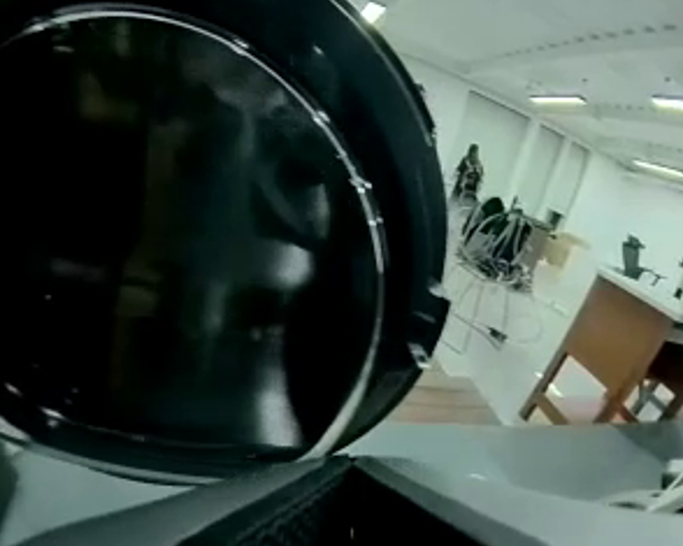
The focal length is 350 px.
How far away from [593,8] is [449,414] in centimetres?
375.0

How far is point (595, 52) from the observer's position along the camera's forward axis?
287.0 centimetres

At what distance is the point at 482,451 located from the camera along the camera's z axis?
2.559 feet

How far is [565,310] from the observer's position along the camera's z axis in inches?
134.33

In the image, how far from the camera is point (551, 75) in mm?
4295

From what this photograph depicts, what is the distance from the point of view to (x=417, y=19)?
13.935 ft

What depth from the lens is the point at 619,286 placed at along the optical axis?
3.630 ft

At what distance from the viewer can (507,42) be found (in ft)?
13.056

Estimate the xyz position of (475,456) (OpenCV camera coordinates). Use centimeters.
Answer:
(32.3, 44.3, 75.9)

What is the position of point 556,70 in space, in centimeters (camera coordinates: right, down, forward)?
(299.5, -284.7, 408.2)

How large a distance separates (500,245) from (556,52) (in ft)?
11.428

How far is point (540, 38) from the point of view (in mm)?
3466

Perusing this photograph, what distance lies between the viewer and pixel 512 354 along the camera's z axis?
2064mm

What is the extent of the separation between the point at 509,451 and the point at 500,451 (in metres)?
0.031

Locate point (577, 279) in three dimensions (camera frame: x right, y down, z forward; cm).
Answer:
(344.7, 8.9, 457.2)
